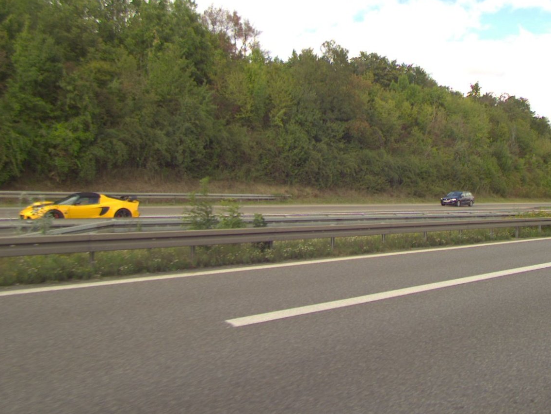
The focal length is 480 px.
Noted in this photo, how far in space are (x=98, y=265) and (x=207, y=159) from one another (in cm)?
2884

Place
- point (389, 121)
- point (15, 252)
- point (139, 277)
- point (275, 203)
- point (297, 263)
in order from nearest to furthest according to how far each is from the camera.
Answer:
point (15, 252) → point (139, 277) → point (297, 263) → point (275, 203) → point (389, 121)

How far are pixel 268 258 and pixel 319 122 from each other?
37.1 metres

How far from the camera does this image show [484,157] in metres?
75.1

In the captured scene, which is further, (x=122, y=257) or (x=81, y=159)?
(x=81, y=159)

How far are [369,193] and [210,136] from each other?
19042mm

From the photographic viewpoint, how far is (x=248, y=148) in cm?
3943

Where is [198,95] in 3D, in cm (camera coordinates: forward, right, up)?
(3947, -622, 867)

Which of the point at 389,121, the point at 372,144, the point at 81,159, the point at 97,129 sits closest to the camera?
the point at 81,159

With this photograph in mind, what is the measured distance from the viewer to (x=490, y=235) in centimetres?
1697

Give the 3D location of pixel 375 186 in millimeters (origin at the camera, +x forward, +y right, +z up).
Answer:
(49754, 10533, 2054)

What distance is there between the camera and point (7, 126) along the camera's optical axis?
27.5m

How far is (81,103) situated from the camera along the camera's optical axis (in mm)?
30566

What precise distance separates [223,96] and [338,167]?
41.7ft

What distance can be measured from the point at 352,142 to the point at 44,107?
30915mm

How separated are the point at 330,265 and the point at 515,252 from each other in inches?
233

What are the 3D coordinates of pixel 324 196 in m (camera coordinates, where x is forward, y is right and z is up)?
(44.11, 4.57, 0.99)

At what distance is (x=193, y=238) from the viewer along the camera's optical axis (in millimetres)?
9837

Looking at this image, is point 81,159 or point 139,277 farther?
point 81,159

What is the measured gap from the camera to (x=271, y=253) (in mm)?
10980

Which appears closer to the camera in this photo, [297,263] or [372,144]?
[297,263]

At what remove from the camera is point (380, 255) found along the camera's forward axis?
11.7m

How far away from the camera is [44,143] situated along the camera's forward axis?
29.4m
